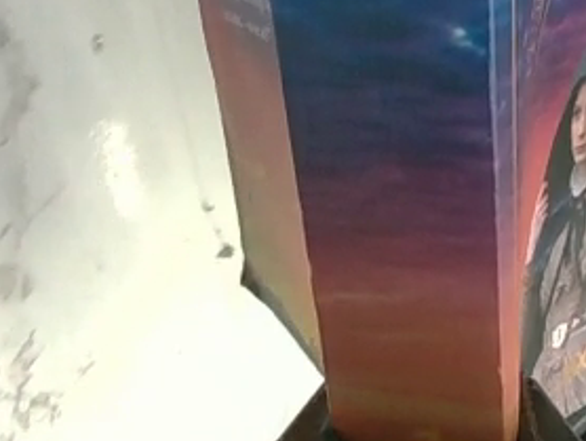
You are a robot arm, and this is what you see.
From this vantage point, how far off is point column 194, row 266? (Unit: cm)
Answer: ~32.4 cm.
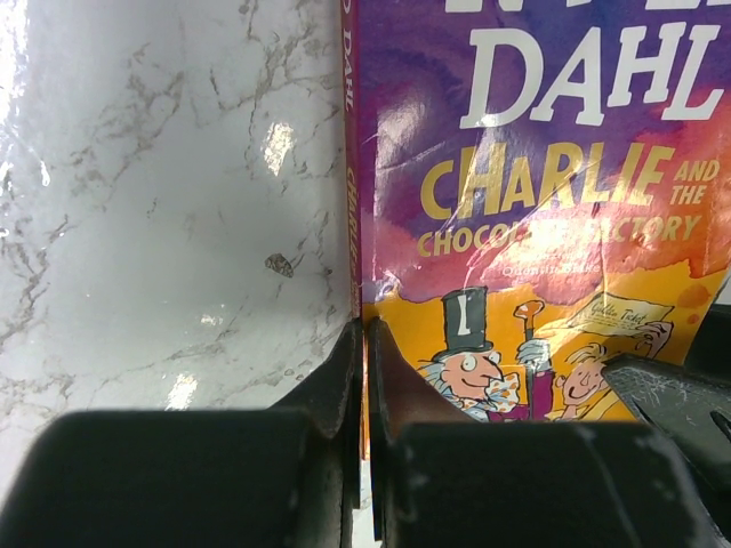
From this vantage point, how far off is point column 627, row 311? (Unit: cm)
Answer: ~16.2 cm.
